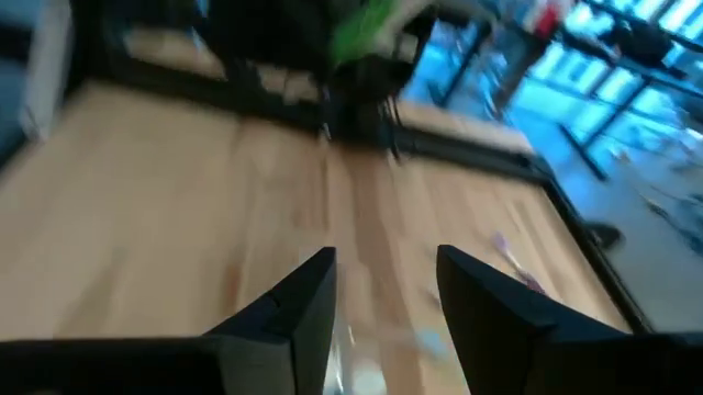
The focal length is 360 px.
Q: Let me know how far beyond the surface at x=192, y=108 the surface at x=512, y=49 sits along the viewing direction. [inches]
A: 83.3
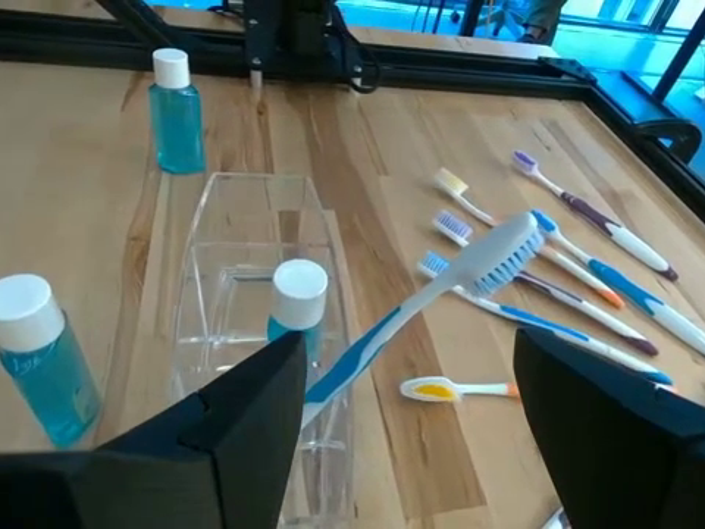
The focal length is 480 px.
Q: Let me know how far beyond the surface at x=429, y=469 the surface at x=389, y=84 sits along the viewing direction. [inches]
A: 11.9
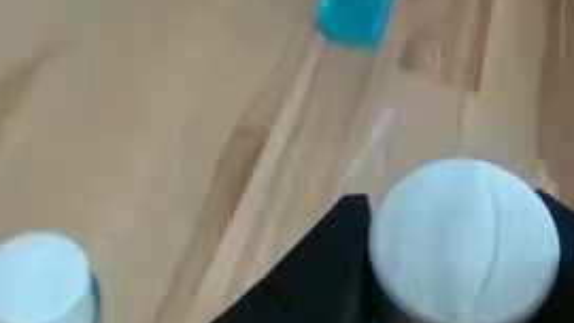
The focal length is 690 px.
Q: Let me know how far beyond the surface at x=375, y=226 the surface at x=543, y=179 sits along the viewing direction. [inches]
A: 8.7
